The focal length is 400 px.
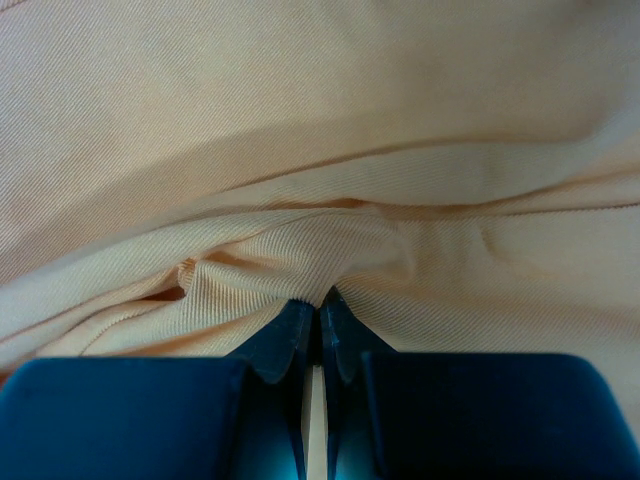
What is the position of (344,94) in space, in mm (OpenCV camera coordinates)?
(13, -67, 182)

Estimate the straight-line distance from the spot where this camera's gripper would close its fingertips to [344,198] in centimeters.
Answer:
4.1

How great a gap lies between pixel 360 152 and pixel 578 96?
0.100m

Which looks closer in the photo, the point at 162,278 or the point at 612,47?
the point at 162,278

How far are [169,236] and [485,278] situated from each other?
5.55 inches

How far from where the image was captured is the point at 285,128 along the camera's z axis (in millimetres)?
190

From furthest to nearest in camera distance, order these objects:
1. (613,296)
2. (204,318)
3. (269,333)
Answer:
(613,296) > (204,318) > (269,333)

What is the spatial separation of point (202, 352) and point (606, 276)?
0.193 m

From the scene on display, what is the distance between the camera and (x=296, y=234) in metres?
0.130

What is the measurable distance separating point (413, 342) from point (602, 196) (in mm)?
121

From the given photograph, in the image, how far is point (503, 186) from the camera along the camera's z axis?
0.179 m

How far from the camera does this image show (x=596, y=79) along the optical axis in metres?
0.172

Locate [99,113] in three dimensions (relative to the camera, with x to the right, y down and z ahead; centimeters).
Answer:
(-11.0, -6.3, 19.8)

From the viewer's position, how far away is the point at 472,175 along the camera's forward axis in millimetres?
175

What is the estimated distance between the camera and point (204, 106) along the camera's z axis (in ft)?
0.628

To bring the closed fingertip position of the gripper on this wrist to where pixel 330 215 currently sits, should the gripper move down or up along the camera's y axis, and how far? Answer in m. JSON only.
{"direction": "up", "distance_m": 0.029}

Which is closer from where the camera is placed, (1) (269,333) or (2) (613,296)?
(1) (269,333)

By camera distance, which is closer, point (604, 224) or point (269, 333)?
point (269, 333)

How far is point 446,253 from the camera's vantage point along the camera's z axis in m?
0.177

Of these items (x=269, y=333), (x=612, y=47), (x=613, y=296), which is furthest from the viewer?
(x=613, y=296)

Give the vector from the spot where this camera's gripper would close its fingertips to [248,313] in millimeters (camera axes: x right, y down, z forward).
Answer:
(-23, 5, -16)

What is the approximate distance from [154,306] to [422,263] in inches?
4.28

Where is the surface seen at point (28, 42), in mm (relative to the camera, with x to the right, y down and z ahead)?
(-136, -92, 184)

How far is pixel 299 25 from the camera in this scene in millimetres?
174

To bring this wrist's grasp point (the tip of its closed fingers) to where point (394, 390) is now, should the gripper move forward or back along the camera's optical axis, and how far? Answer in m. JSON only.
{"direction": "back", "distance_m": 0.109}

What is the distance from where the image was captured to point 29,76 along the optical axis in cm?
19.0

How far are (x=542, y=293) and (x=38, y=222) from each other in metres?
0.266
